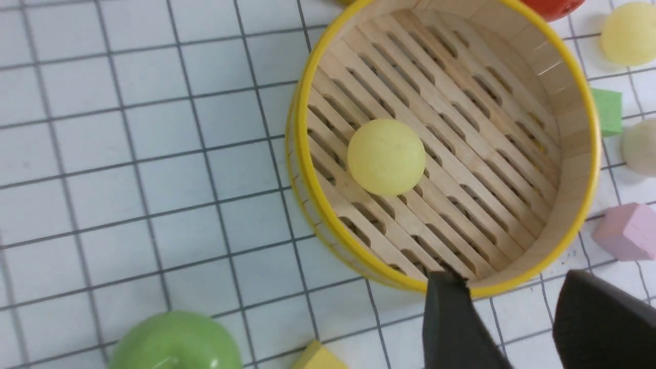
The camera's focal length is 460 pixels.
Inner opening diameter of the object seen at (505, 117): 20.9cm
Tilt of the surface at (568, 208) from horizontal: 89 deg
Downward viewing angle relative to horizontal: 76 deg
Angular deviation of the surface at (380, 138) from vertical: 74 deg
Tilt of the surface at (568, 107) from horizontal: 87 deg
